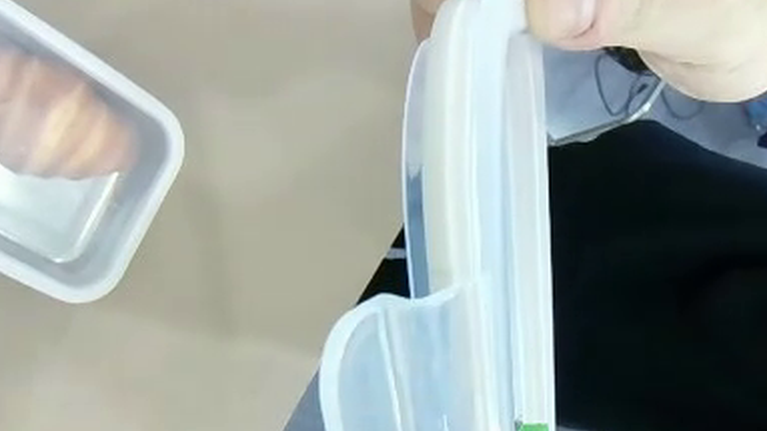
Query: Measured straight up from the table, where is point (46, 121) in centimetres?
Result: It's 4.8 cm up.
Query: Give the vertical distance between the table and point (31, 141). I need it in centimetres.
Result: Its height is 4.3 cm.
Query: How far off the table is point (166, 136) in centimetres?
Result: Its height is 6.1 cm.
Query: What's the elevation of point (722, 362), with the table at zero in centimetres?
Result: It's 23.9 cm up.
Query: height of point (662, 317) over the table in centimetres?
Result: It's 17.6 cm up.
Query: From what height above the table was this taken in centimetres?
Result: It's 49.6 cm up.
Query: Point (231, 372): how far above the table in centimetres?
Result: It's 0.0 cm up.
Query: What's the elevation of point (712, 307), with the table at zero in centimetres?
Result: It's 22.0 cm up.
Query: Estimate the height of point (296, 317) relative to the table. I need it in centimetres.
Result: It's 0.0 cm up.
